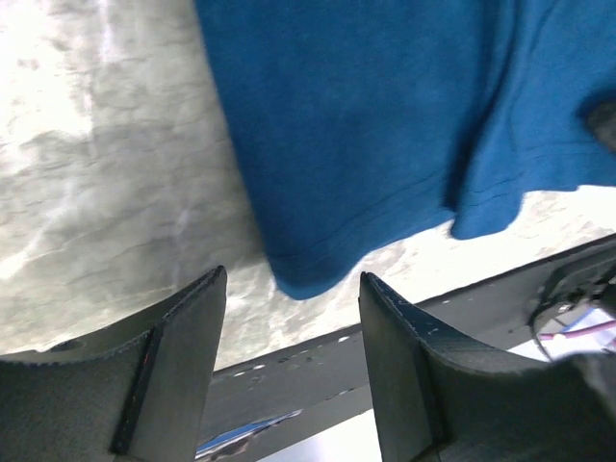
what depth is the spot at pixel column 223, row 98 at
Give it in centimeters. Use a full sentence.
From the lens, the spot at pixel column 223, row 98 is about 10.6 cm away.
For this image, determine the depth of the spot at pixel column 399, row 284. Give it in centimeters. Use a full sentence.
The distance from the camera to the spot at pixel column 399, row 284 is 21.6 cm.
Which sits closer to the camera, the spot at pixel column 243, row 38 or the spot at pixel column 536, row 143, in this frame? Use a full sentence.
Out of the spot at pixel column 243, row 38 and the spot at pixel column 536, row 143, closest to the camera is the spot at pixel column 243, row 38.
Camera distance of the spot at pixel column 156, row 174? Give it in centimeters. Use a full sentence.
Seen from the camera, the spot at pixel column 156, row 174 lies at a depth of 11.4 cm.
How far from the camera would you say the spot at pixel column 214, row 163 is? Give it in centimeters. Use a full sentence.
The photo places the spot at pixel column 214, row 163 at a depth of 12.0 cm.
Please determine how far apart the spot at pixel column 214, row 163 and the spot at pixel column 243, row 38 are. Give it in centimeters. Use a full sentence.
The straight-line distance between the spot at pixel column 214, row 163 and the spot at pixel column 243, row 38 is 3.8 cm.
